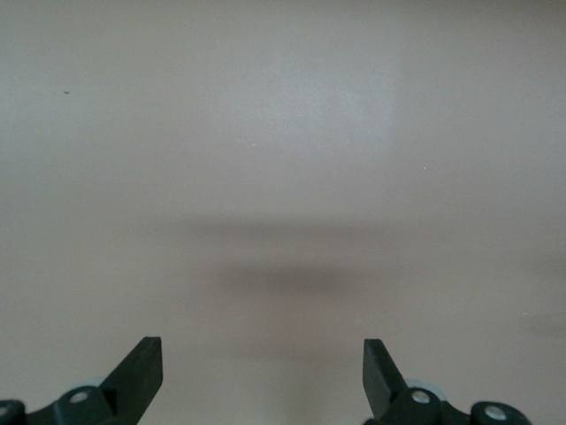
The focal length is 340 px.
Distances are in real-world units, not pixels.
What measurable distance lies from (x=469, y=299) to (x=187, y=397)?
54.0 centimetres

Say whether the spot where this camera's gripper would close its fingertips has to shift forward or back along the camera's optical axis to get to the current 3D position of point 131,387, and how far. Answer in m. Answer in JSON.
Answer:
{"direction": "back", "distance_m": 0.043}

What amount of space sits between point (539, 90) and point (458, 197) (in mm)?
198

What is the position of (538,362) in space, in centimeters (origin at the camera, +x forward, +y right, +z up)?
(59.7, 44.3, -25.7)

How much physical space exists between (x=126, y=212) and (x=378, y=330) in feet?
1.575

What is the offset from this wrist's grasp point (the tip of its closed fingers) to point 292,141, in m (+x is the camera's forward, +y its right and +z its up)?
(0.387, 0.021, 0.183)

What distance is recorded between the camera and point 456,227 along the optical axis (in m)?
0.563

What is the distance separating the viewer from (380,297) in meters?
0.589

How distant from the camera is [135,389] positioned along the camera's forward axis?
0.409ft

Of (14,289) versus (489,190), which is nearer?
(489,190)

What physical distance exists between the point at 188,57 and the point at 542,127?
565mm

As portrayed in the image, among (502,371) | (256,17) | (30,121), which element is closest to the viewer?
(256,17)

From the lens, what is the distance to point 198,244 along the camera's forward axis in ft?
1.927

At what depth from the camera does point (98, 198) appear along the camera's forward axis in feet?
1.907

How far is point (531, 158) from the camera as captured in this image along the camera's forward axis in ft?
1.769

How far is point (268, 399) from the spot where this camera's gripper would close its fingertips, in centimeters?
54.4

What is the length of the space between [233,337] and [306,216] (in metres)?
0.256

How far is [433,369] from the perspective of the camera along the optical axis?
1.992 ft

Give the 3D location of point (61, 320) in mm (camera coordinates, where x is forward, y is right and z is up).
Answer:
(622, -411, -190)

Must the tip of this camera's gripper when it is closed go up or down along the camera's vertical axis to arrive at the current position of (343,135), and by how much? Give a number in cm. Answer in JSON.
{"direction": "up", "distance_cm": 19.2}

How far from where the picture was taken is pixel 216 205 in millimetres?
575

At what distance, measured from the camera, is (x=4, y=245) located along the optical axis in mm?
602

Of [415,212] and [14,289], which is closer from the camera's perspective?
[415,212]

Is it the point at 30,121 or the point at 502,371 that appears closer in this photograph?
the point at 30,121

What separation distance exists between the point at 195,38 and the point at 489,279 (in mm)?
621

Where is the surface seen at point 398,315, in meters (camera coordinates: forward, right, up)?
(0.593, 0.195, -0.172)

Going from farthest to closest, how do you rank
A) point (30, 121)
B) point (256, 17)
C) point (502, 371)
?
point (502, 371), point (30, 121), point (256, 17)
